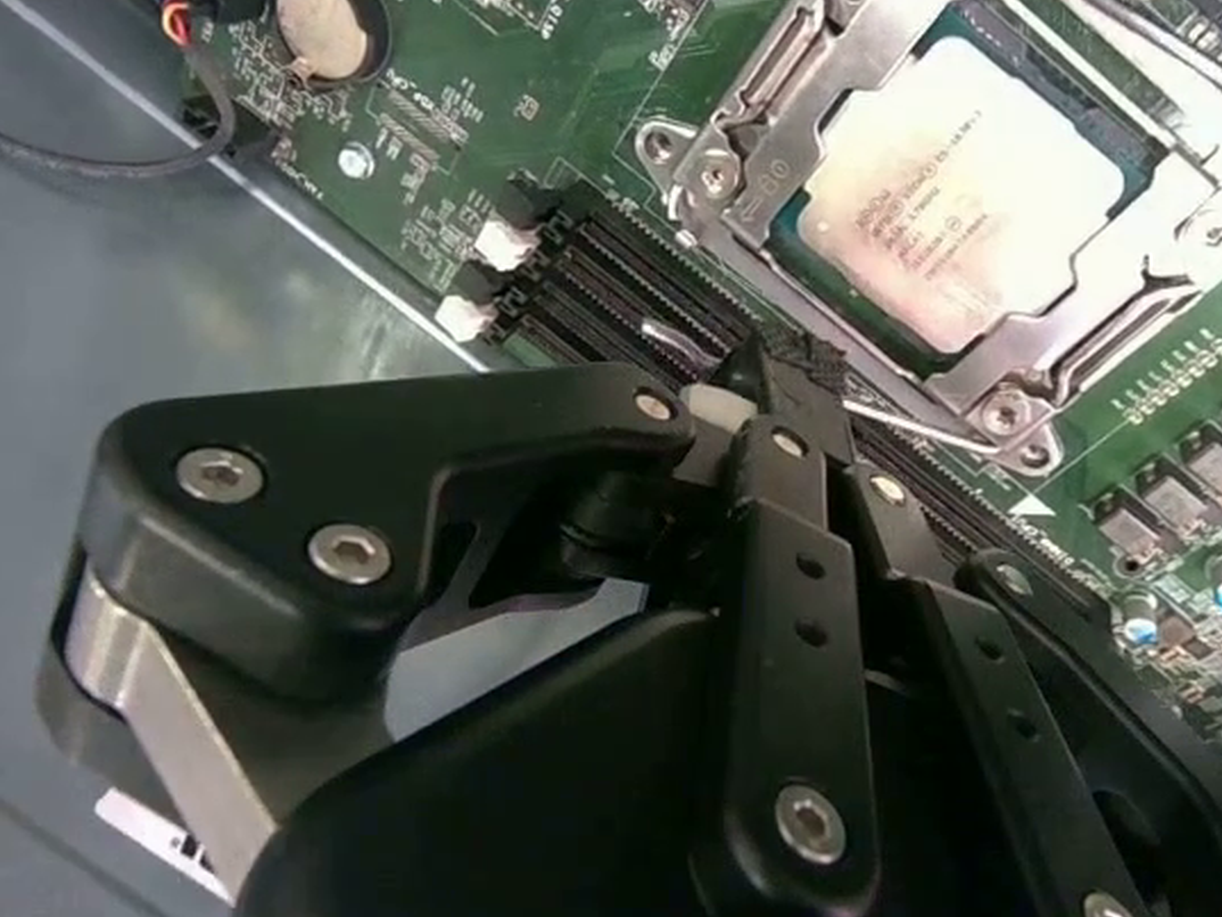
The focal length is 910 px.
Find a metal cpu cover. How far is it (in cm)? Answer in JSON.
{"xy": [843, 87], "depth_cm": 14.8}
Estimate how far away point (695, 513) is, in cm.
11.2
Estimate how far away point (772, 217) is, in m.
0.162
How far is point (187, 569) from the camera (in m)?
0.065
